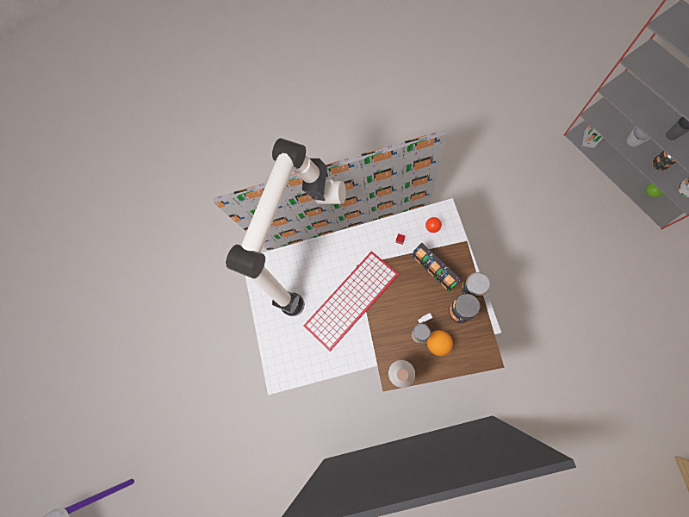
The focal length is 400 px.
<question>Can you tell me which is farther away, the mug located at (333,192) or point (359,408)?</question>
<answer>point (359,408)</answer>
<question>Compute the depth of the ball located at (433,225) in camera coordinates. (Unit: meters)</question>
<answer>1.38</answer>
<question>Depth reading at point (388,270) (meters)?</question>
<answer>1.40</answer>
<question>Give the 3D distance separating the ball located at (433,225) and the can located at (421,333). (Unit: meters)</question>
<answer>0.39</answer>
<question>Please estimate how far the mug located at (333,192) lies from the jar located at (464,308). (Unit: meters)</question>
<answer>0.55</answer>
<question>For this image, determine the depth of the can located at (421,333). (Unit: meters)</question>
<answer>1.22</answer>
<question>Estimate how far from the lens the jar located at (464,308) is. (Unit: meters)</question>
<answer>1.21</answer>
